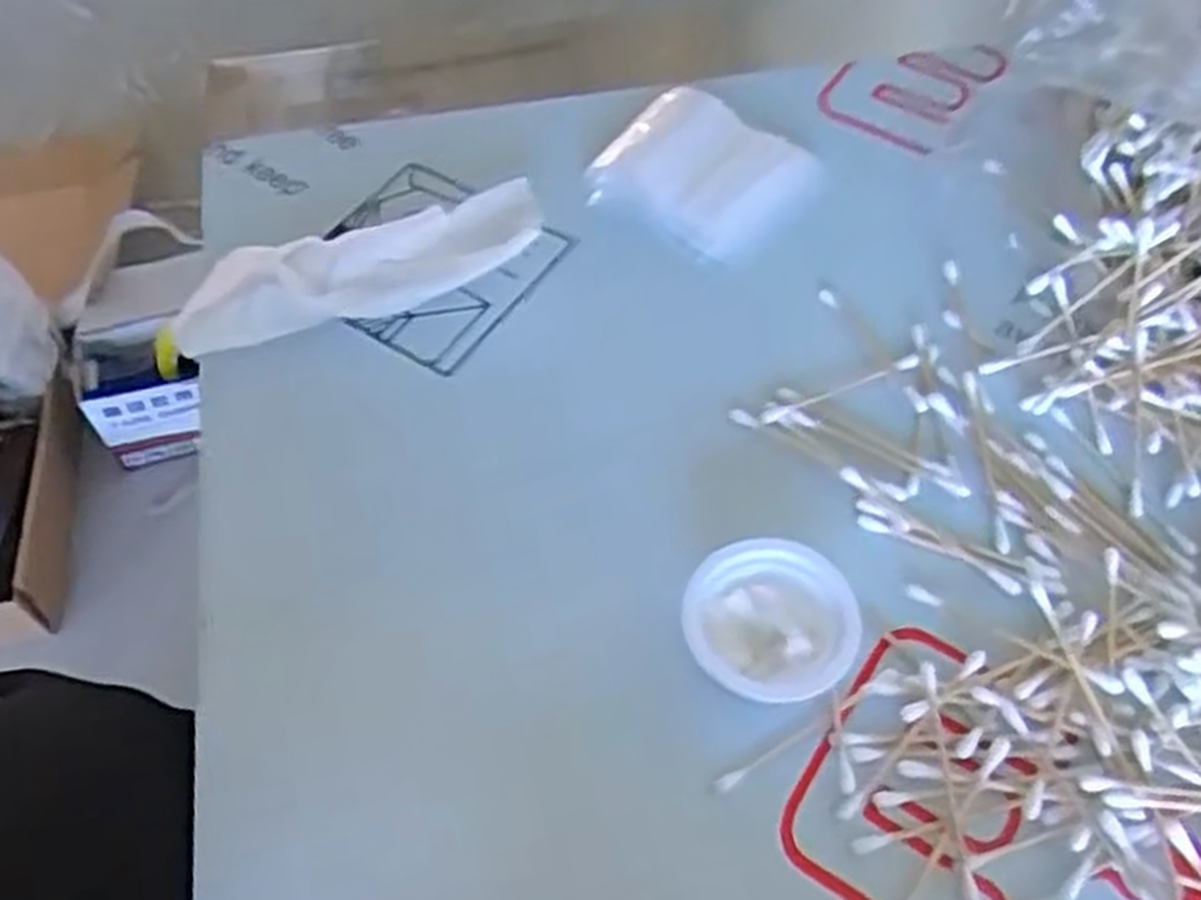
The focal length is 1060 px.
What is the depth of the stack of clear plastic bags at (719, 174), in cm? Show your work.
Opposite edges: (623, 131), (785, 225)
Actual size ≈ 8.5 cm
Size in pixels = √((785 - 623)² + (225 - 131)²) = 187 px
Depth = focal length × actual size / size in pixels = 1060 × 8.5 / 187 = 48.2 cm
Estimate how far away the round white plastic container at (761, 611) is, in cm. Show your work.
Opposite edges: (680, 621), (862, 621)
Actual size ≈ 5.9 cm
Size in pixels = 862 - 680 = 182 px
Depth = focal length × actual size / size in pixels = 1060 × 5.9 / 182 = 34.4 cm
